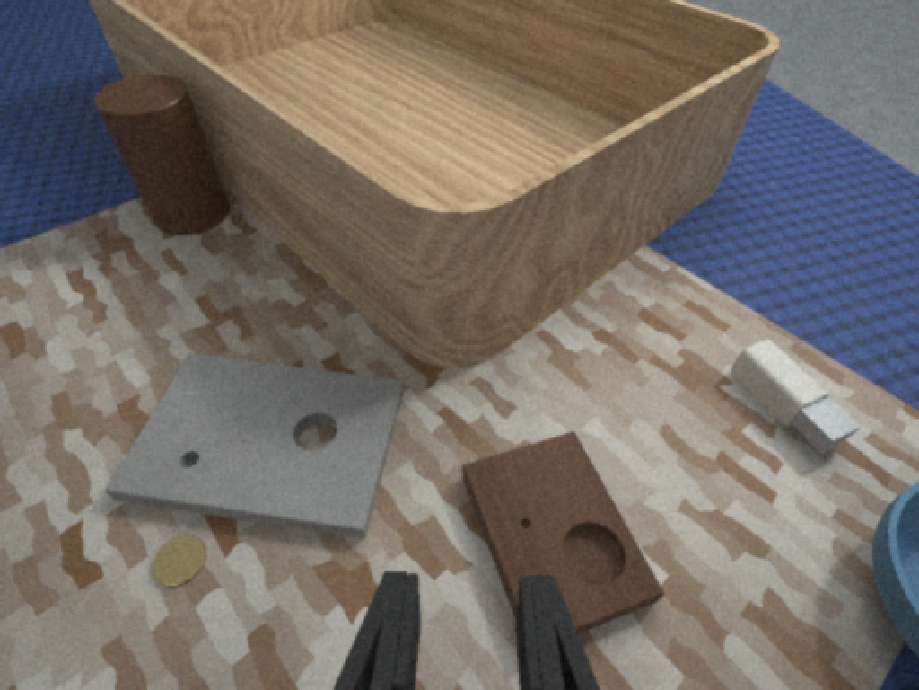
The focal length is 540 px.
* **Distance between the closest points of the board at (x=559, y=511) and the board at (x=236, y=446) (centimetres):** 3 centimetres
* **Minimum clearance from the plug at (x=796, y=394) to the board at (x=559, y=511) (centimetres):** 10 centimetres
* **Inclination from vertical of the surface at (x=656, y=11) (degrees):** 0°
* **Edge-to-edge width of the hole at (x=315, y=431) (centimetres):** 2 centimetres
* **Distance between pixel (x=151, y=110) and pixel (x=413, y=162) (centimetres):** 17 centimetres
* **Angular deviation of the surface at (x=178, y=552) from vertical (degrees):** 90°
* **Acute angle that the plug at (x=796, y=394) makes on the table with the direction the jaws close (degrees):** 64°
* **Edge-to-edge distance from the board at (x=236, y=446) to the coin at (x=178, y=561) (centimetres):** 1 centimetre
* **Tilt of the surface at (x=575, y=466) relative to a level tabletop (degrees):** 0°
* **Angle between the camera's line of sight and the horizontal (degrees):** 49°
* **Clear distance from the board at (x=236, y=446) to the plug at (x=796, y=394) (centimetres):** 17 centimetres
